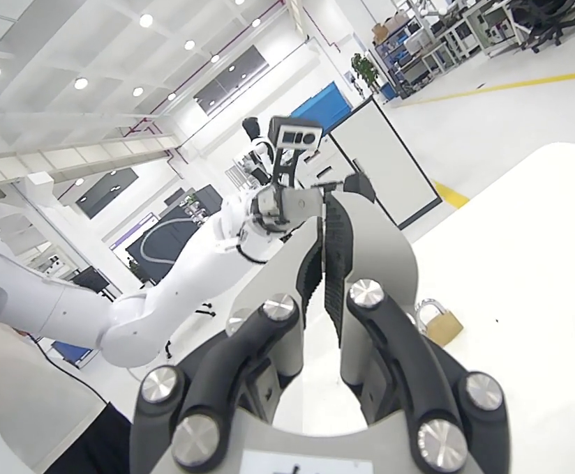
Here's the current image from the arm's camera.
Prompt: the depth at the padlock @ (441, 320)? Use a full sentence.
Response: Measured from the camera, the padlock @ (441, 320) is 1.3 ft away.

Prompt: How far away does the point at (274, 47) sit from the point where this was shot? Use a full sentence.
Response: The camera sees the point at (274, 47) at a depth of 19.7 ft.

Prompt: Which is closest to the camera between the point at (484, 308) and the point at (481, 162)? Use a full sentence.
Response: In this photo, of the point at (484, 308) and the point at (481, 162), the one closer to the camera is the point at (484, 308).

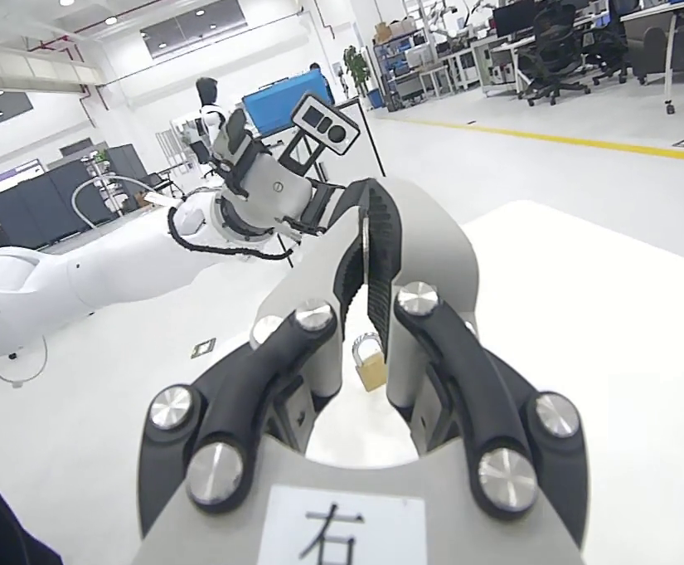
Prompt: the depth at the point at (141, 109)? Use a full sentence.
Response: Measured from the camera, the point at (141, 109) is 18.9 ft away.

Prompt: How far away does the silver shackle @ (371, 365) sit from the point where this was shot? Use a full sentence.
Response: The camera sees the silver shackle @ (371, 365) at a depth of 1.5 ft.

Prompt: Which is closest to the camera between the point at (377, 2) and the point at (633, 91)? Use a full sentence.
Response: In this photo, of the point at (377, 2) and the point at (633, 91), the one closer to the camera is the point at (633, 91).

